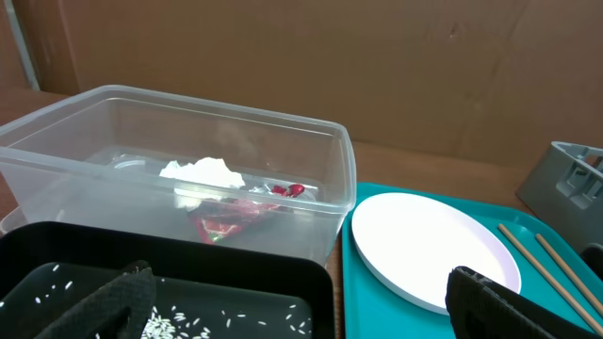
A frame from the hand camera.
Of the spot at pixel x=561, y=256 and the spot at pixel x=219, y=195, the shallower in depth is the spot at pixel x=219, y=195.
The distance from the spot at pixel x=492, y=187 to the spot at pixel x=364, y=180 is 24.4 centimetres.
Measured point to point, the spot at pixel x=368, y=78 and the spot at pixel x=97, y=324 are 56.1 centimetres apart.
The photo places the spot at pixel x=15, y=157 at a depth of 23.3 centimetres.
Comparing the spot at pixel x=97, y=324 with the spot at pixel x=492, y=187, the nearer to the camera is the spot at pixel x=97, y=324.
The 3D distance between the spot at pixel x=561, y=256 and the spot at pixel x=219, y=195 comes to 43.4 centimetres.
